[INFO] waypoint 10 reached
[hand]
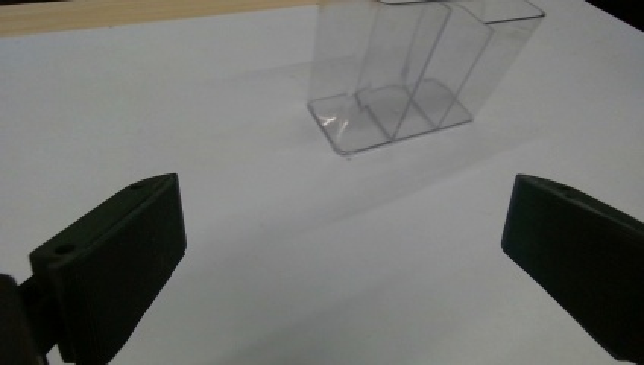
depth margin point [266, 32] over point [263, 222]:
5 in.
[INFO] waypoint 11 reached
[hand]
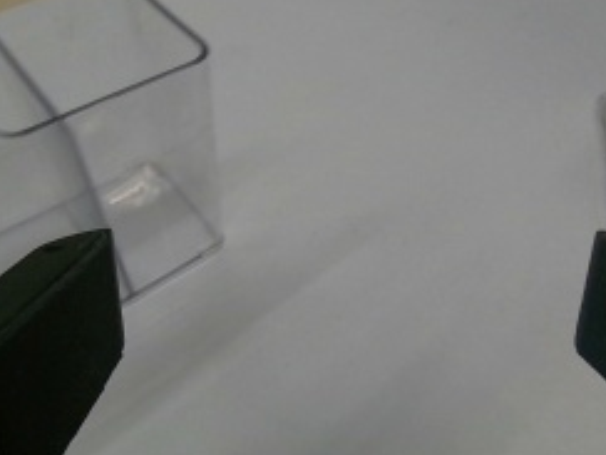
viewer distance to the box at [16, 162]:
5 in.
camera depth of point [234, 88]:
11 in.
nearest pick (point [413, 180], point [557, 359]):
Point [557, 359].
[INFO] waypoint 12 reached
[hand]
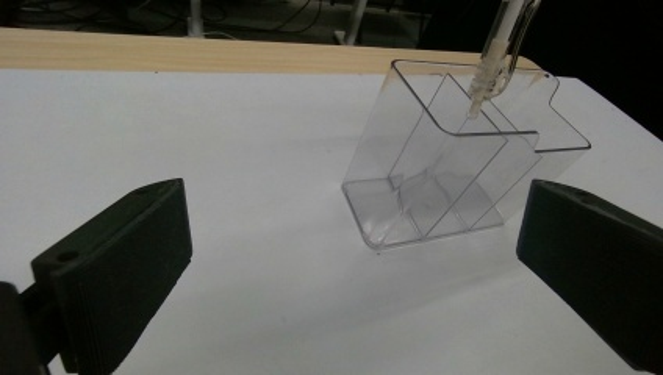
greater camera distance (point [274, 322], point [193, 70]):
Point [193, 70].
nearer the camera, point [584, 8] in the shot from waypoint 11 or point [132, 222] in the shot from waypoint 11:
Point [132, 222] in the shot from waypoint 11.
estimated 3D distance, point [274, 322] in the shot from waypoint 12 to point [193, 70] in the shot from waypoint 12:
10 in.
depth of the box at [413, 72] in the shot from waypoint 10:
7 in.
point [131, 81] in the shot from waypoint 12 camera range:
11 in.
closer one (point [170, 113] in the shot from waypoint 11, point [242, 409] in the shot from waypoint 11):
Point [170, 113] in the shot from waypoint 11.
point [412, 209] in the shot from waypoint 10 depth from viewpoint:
8 in.
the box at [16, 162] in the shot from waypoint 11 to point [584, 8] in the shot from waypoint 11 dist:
14 in.
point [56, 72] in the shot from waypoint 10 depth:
9 in.
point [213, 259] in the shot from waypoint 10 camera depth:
7 in.
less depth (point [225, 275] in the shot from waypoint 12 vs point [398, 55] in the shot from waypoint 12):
Point [225, 275] in the shot from waypoint 12.
